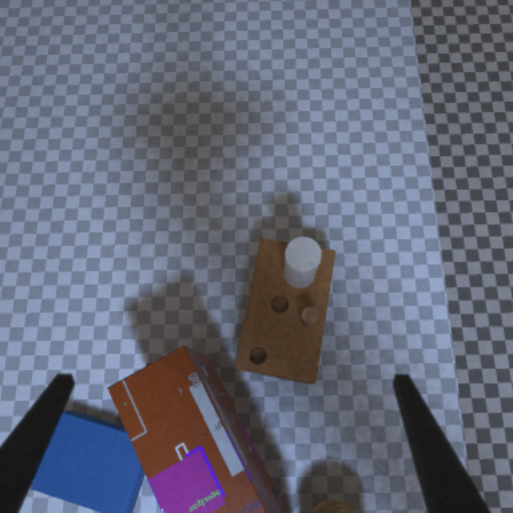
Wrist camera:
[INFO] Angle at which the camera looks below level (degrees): 74
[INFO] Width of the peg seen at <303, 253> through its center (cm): 3.0
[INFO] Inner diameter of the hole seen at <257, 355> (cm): 1.6
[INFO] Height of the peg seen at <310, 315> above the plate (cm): 2.8
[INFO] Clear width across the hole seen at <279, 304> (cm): 1.7
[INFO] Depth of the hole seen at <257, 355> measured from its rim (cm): 1.4
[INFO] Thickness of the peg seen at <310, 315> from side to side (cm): 1.5
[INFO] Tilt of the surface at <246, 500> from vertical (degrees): 90
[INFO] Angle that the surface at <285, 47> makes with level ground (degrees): 0
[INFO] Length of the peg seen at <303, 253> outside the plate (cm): 6.5
